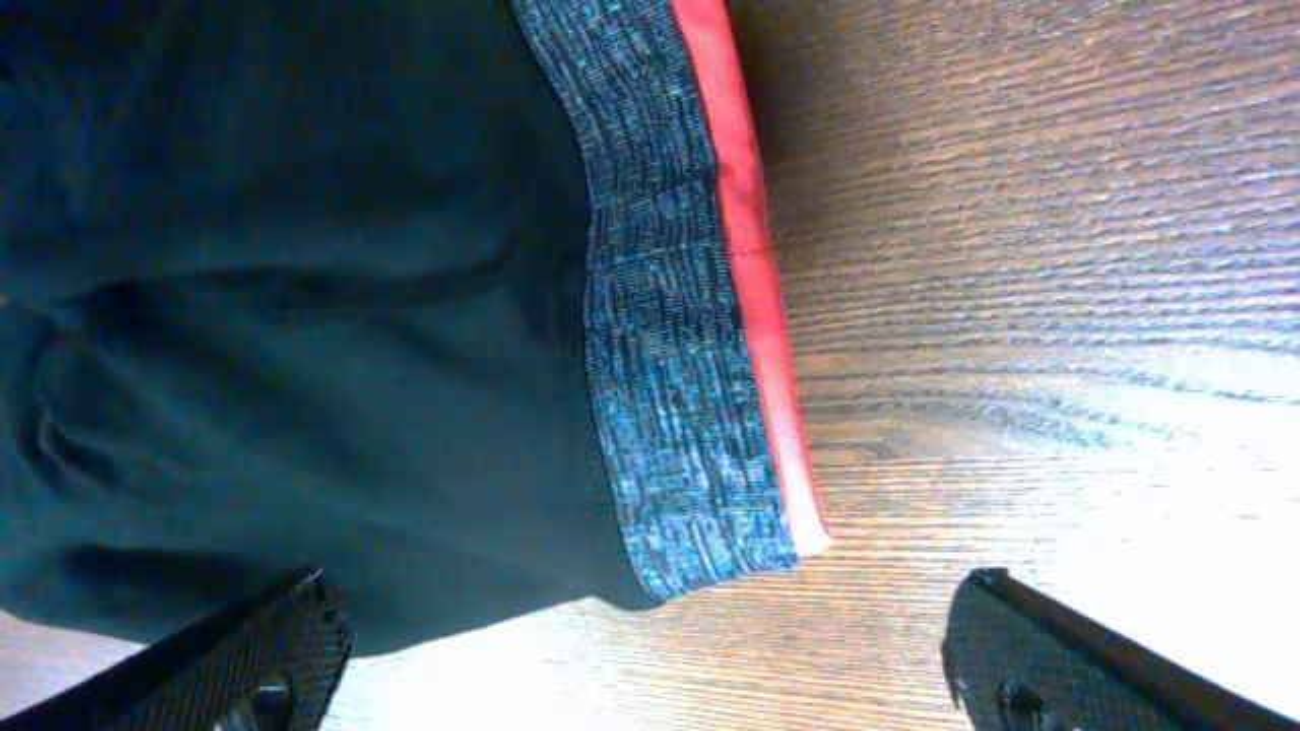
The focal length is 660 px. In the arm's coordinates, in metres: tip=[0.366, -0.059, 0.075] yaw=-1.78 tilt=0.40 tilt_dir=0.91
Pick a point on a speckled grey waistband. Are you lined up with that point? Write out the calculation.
Speckled grey waistband: pixel (671, 372)
Spot straight below the gripper: (724, 479)
Offset right in the picture ≈ -0.012 m
Offset up in the picture ≈ 0.021 m
Picture right, in the arm's axes = (cos(yaw), sin(yaw)) = (cos(-1.78), sin(-1.78)) = (-0.208, -0.978)
Picture up, in the arm's axes = (-sin(yaw), cos(yaw)) = (0.978, -0.208)
Move = offset right × picture right + offset up × picture up = -0.012 × (-0.208, -0.978) + 0.021 × (0.978, -0.208) = (0.023, 0.007) m
New position = tip + move = (0.366, -0.059) + (0.023, 0.007) = (0.389, -0.052) m
Distance to move = √(0.023² + 0.007²) = 0.024 m
Lined up (within 0.02 m)? 0.024 ≥ 0.02, so no
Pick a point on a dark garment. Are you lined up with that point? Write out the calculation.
Dark garment: pixel (299, 321)
Spot straight below the gripper: (724, 479)
Offset right in the picture ≈ -0.122 m
Offset up in the picture ≈ 0.023 m
Picture right, in the arm's axes = (cos(yaw), sin(yaw)) = (cos(-1.78), sin(-1.78)) = (-0.208, -0.978)
Picture up, in the arm's axes = (-sin(yaw), cos(yaw)) = (0.978, -0.208)
Move = offset right × picture right + offset up × picture up = -0.122 × (-0.208, -0.978) + 0.023 × (0.978, -0.208) = (0.048, 0.115) m
New position = tip + move = (0.366, -0.059) + (0.048, 0.115) = (0.414, 0.056) m
Distance to move = √(0.048² + 0.115²) = 0.125 m
Lined up (within 0.02 m)? 0.125 ≥ 0.02, so no
